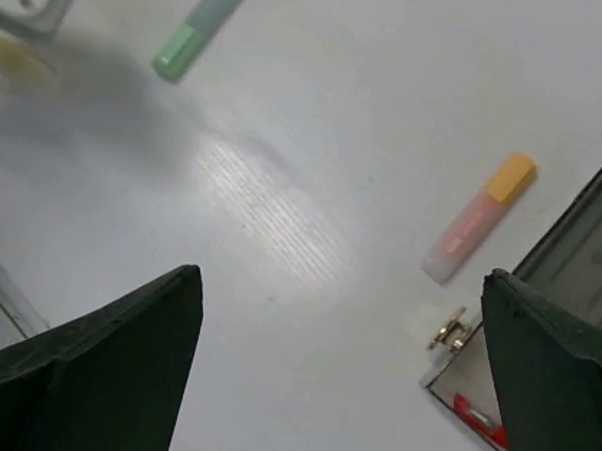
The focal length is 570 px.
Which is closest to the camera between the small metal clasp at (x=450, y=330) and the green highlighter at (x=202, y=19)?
The small metal clasp.
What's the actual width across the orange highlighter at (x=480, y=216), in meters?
0.026 meters.
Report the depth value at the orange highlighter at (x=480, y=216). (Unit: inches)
16.6 inches.
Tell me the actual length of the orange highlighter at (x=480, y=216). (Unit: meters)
0.116 meters.
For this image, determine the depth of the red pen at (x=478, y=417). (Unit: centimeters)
38.9 centimeters.
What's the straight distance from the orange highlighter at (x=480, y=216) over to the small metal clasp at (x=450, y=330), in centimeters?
9.2 centimeters.
